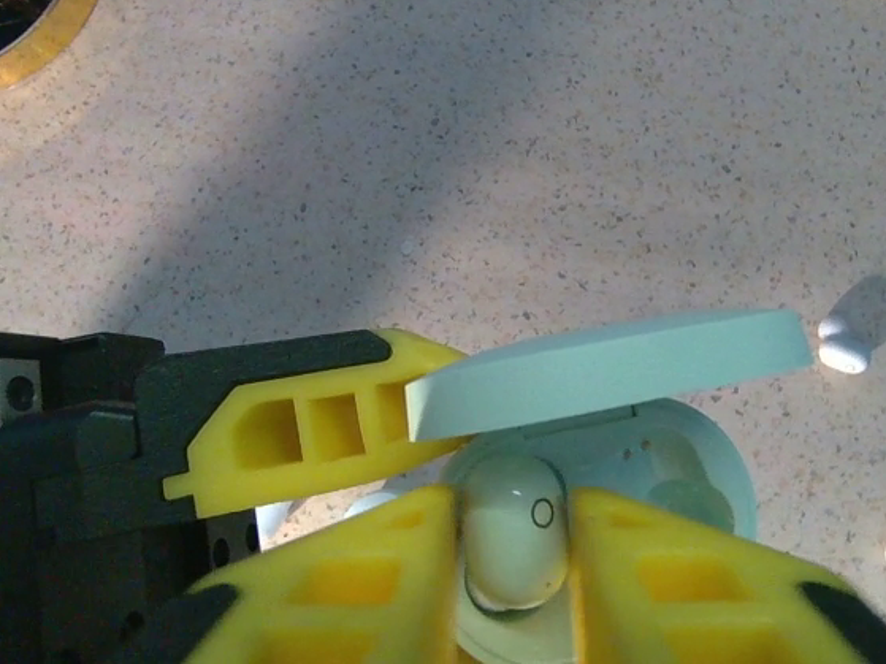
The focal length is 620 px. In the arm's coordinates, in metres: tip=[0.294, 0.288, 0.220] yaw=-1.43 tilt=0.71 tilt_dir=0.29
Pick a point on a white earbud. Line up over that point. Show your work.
White earbud: at (511, 530)
Spot straight below the gripper: (515, 519)
Error right in the picture ≈ 0.000 m
Error up in the picture ≈ -0.002 m
Picture right, in the arm's axes = (cos(yaw), sin(yaw)) = (cos(-1.43), sin(-1.43)) = (0.140, -0.990)
Picture up, in the arm's axes = (-sin(yaw), cos(yaw)) = (0.990, 0.140)
Move = error right × picture right + error up × picture up = 0.000 × (0.140, -0.990) + (-0.002) × (0.990, 0.140) = (-0.002, 0.000) m
New position = tip + move = (0.294, 0.288) + (-0.002, 0.000) = (0.292, 0.288) m
Length of the move = √((-0.002)² + 0.000²) = 0.002 m
Already lined up (within 0.02 m)? 0.002 < 0.02, so yes
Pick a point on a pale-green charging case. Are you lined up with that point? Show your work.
Pale-green charging case: at (701, 458)
Spot straight below the gripper: (515, 519)
Error right in the picture ≈ 0.030 m
Error up in the picture ≈ 0.008 m
Picture right, in the arm's axes = (cos(yaw), sin(yaw)) = (cos(-1.43), sin(-1.43)) = (0.140, -0.990)
Picture up, in the arm's axes = (-sin(yaw), cos(yaw)) = (0.990, 0.140)
Move = error right × picture right + error up × picture up = 0.030 × (0.140, -0.990) + 0.008 × (0.990, 0.140) = (0.012, -0.029) m
New position = tip + move = (0.294, 0.288) + (0.012, -0.029) = (0.306, 0.259) m
Length of the move = √(0.012² + (-0.029)²) = 0.031 m
Lined up (within 0.02 m)? 0.031 ≥ 0.02, so no
